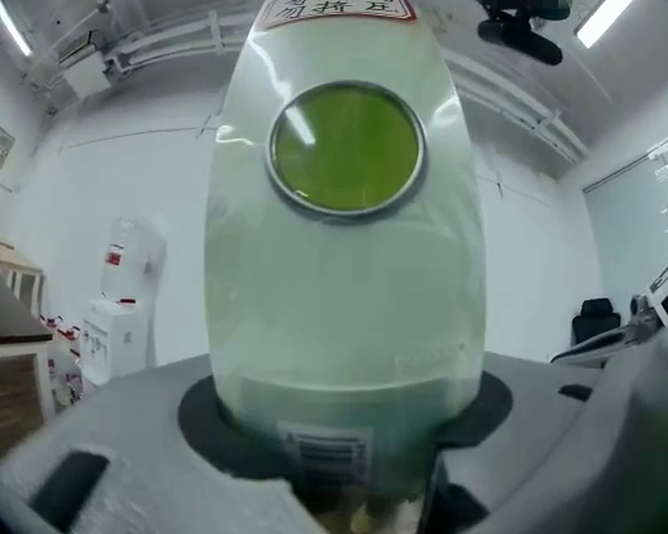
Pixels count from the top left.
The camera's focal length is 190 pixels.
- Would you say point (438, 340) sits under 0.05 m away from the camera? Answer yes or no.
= no
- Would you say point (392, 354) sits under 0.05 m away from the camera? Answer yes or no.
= no
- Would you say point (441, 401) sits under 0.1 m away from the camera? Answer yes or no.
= yes
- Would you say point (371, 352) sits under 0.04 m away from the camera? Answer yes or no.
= no
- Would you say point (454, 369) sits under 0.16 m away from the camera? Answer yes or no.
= yes
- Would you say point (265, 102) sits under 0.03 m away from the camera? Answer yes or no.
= no
